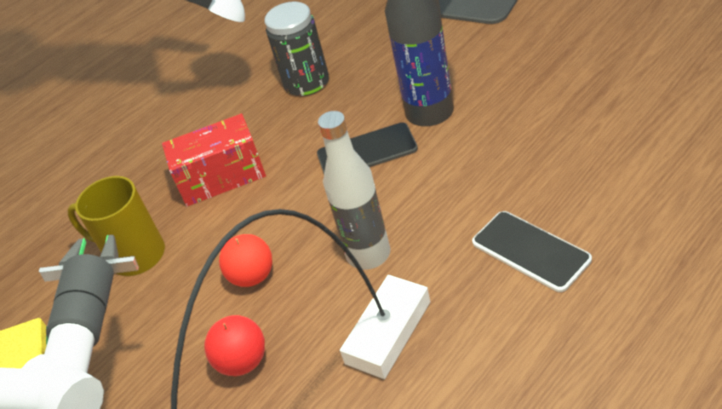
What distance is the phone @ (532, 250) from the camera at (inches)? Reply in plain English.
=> The image puts the phone @ (532, 250) at a depth of 41.9 inches.
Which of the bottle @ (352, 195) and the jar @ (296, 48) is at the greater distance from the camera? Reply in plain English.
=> Of the bottle @ (352, 195) and the jar @ (296, 48), the camera is farther from the jar.
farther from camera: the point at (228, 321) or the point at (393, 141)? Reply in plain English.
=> Between the point at (393, 141) and the point at (228, 321), the one that lies farther from the camera is the point at (393, 141).
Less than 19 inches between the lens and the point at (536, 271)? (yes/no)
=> No
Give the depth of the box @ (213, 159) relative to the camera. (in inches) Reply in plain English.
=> The box @ (213, 159) has a depth from the camera of 47.9 inches.
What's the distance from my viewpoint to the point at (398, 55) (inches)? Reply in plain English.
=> The point at (398, 55) has a depth from the camera of 47.3 inches.
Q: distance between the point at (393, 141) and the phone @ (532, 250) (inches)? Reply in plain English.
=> Straight-line distance, the point at (393, 141) to the phone @ (532, 250): 11.7 inches.
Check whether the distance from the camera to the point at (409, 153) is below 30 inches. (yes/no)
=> No
